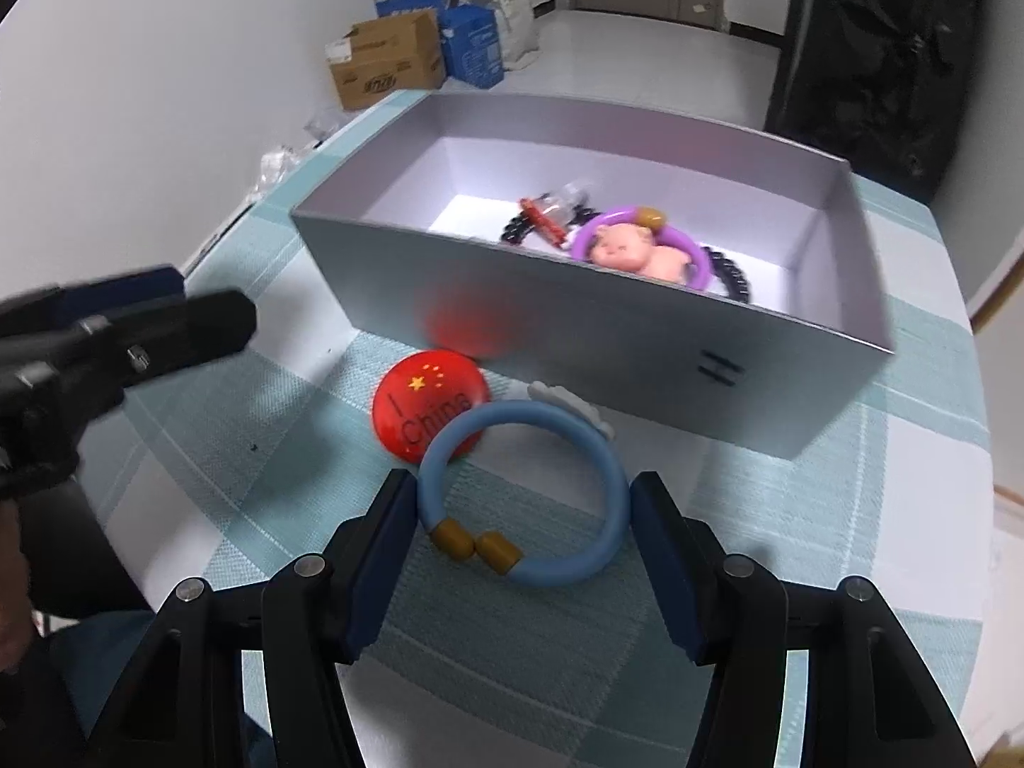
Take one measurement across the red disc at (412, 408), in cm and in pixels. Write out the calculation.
Actual size ≈ 4.1 cm
Opposite edges: (379, 438), (468, 359)
Apparent size = √((468 - 379)² + (438 - 359)²) = 119 px
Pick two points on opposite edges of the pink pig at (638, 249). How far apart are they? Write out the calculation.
Actual size ≈ 3.6 cm
Opposite edges: (594, 239), (689, 262)
Apparent size = √((689 - 594)² + (262 - 239)²) = 98 px
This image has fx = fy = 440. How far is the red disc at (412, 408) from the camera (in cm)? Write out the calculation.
Distance = focal length × actual size / apparent size = 440 × 4.1 / 119 = 15.2 cm
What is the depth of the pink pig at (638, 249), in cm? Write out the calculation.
Distance = focal length × actual size / apparent size = 440 × 3.6 / 98 = 16.2 cm
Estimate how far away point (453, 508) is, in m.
0.131
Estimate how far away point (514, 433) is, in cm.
14.3
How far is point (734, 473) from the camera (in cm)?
12.7
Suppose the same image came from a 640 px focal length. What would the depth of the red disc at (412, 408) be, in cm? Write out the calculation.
Distance = focal length × actual size / apparent size = 640 × 4.1 / 119 = 22.1 cm
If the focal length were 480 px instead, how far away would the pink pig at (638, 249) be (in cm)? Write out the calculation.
Distance = focal length × actual size / apparent size = 480 × 3.6 / 98 = 17.6 cm
